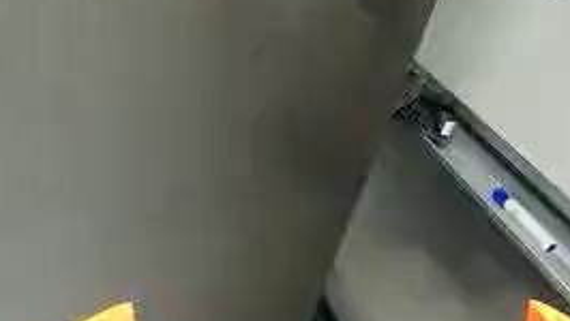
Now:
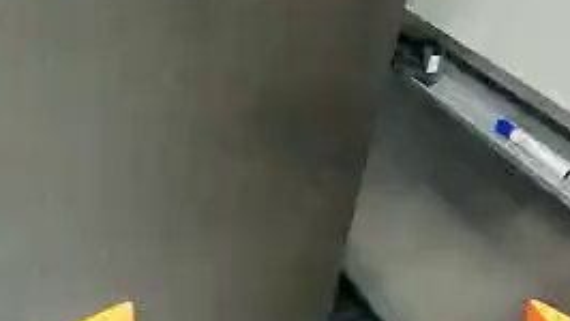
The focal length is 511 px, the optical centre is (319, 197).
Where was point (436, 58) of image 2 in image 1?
[450, 124]
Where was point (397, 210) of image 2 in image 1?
[390, 263]
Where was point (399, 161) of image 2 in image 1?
[399, 217]
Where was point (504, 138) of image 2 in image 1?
[498, 205]
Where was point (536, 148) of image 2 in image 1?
[526, 219]
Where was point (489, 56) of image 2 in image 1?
[497, 131]
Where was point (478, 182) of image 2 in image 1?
[473, 248]
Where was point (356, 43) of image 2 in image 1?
[362, 88]
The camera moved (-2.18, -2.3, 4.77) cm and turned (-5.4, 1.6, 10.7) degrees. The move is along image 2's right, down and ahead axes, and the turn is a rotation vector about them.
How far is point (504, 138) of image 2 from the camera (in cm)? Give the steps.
Same point in image 1: (498, 205)
Lens distortion: small
With the camera's turn undone = (498, 205) rotated by (5.4, -1.6, -10.7) degrees = (477, 125)
Shift in x = 477 - 504 = -27 px
Pixels from centre = 477 - 319 = 158 px
Depth = (focal length × move right - pixels from centre × move ahead) / shift = (511 × (-2.18) - 158 × 4.77) / (-27) = (-1113.98 - 753.66) / (-27) = -1867.64 / (-27) = 69.2 cm
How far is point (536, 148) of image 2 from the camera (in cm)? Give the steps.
Same point in image 1: (526, 219)
Lens distortion: small
With the camera's turn undone = (526, 219) rotated by (5.4, -1.6, -10.7) degrees = (506, 134)
Shift in x = 506 - 536 = -30 px
Pixels from centre = 506 - 319 = 187 px
Depth = (focal length × move right - pixels from centre × move ahead) / shift = (511 × (-2.18) - 187 × 4.77) / (-30) = (-1113.98 - 891.99) / (-30) = -2005.97 / (-30) = 66.9 cm
